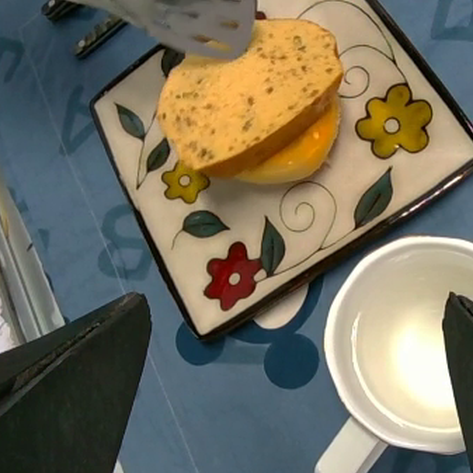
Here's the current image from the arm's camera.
Which vertical rule-of-thirds line is the white mug nearer to: left or right?
Right
Would taping a card over the left half of the image leave the white mug mostly uncovered?
Yes
